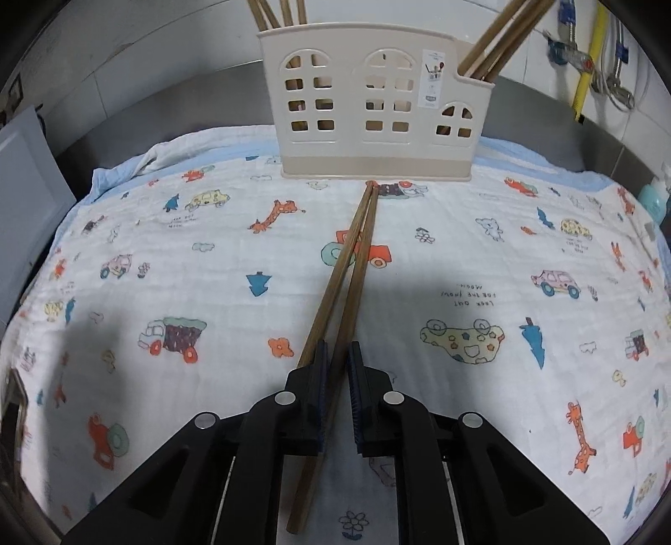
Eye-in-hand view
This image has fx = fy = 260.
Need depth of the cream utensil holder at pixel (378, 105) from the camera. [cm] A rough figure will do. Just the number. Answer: 17
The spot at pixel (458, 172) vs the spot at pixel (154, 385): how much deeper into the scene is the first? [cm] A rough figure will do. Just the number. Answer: 10
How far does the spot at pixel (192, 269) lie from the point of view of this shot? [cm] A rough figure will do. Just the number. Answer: 17
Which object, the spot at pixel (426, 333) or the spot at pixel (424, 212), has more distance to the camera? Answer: spot at pixel (424, 212)
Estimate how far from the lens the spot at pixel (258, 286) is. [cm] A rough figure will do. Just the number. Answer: 15
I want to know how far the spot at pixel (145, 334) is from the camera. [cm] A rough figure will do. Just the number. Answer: 14
